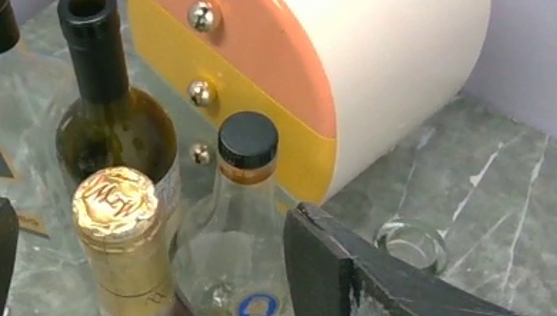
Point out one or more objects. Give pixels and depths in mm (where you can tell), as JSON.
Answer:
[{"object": "black cap", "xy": [249, 140], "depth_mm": 292}, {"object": "small glass", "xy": [414, 246]}]

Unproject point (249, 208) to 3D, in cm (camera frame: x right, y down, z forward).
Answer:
(-1.6, 2.6, 32.3)

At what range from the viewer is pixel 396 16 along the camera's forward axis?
405 mm

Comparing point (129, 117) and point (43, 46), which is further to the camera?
point (43, 46)

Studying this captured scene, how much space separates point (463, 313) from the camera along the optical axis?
84mm

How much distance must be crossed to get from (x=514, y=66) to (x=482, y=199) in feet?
0.42

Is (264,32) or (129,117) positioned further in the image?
(264,32)

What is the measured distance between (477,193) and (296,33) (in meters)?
0.30

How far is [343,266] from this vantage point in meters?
0.10

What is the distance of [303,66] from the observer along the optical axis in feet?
1.22

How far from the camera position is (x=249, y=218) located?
0.33 m

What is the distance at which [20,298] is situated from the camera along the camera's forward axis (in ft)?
1.62

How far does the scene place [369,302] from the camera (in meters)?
0.09

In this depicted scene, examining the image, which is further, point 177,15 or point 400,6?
point 177,15

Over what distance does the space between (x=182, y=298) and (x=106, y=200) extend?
82 millimetres

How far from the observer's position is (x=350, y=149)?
0.42m

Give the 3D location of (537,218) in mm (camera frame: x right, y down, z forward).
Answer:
(222, 52, 587)

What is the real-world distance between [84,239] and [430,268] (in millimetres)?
409
